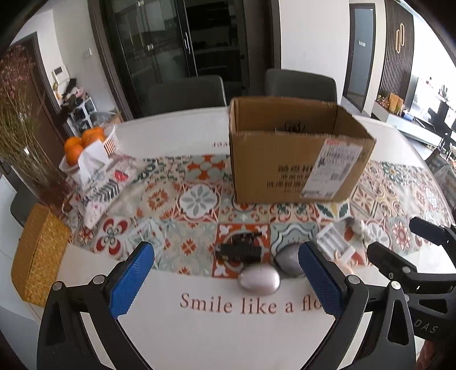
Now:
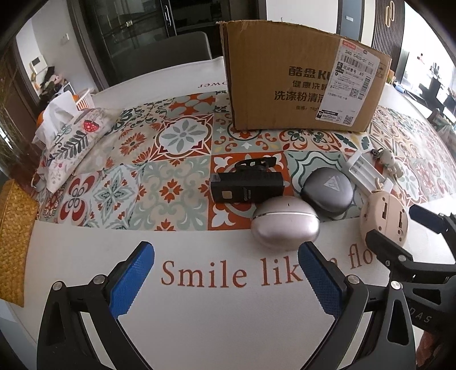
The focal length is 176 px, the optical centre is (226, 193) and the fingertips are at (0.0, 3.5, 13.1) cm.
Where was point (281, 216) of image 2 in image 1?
[255, 277]
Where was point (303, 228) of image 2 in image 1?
[268, 285]
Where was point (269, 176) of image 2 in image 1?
[252, 249]
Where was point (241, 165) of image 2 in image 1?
[236, 239]
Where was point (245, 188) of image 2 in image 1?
[236, 256]
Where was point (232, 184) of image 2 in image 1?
[228, 253]
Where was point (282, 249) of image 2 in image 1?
[254, 294]
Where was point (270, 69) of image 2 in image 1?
[263, 168]
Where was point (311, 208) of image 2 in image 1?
[276, 272]
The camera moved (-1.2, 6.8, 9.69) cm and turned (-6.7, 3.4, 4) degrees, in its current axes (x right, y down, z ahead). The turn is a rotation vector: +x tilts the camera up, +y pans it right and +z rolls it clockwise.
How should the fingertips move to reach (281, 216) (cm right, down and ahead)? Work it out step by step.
In image 1: (255, 277)
Lens distortion: too large to triangulate
Depth ≈ 14.1 cm
Right of the camera ≈ 4.7 cm
Down from the camera ≈ 1.9 cm
From the fingertips = (right, down, depth) − fingertips = (4.7, 1.9, 14.1) − (0.0, 3.5, 13.1) = (4.7, -1.6, 1.0) cm
Would the fingertips close on that exact spot? maybe
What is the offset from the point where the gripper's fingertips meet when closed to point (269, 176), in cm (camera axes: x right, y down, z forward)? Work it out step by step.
In image 1: (252, 249)
Lens distortion: too large to triangulate
Depth ≈ 16.4 cm
Right of the camera ≈ 4.2 cm
Down from the camera ≈ -1.6 cm
From the fingertips = (right, down, depth) − fingertips = (4.2, -1.6, 16.4) − (0.0, 3.5, 13.1) = (4.2, -5.1, 3.3) cm
Would the fingertips close on that exact spot? no
